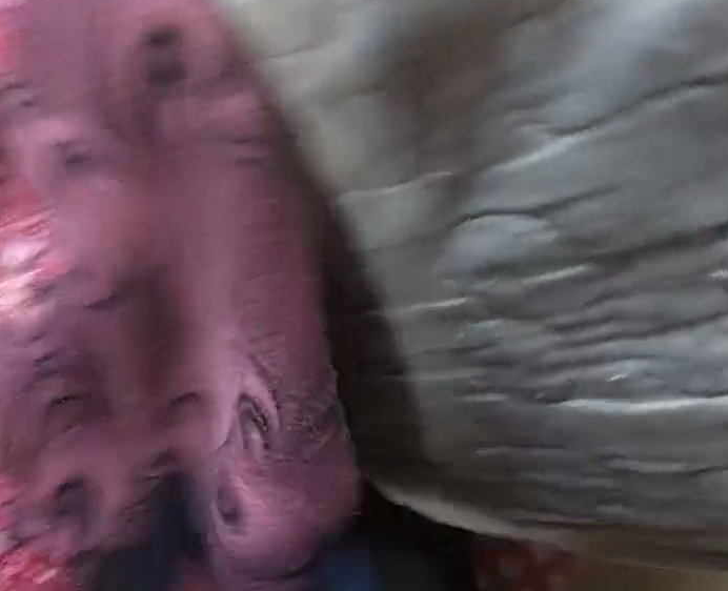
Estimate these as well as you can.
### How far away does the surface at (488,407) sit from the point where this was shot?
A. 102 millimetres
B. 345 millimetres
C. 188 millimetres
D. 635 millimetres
A

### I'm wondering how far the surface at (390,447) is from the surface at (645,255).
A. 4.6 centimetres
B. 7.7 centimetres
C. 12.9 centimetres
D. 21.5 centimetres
B

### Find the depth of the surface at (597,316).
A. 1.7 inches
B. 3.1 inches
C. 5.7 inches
B

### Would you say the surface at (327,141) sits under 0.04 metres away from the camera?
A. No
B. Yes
A

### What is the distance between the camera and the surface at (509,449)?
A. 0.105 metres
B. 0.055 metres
A

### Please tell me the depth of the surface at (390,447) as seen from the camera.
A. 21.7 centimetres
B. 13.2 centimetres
B

